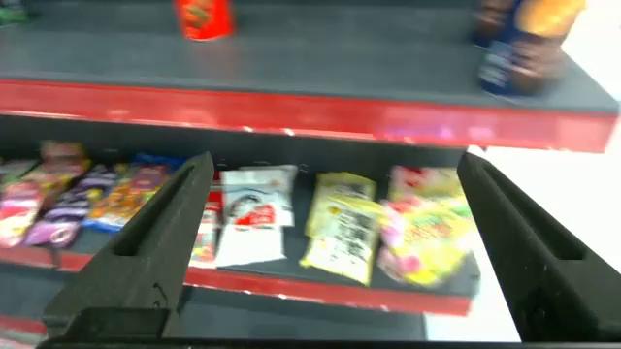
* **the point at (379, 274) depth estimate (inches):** 24.8
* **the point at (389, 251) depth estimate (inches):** 23.0
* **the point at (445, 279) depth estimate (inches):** 24.8
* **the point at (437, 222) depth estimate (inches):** 21.2
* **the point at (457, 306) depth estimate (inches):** 24.3
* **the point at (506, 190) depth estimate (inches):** 4.0
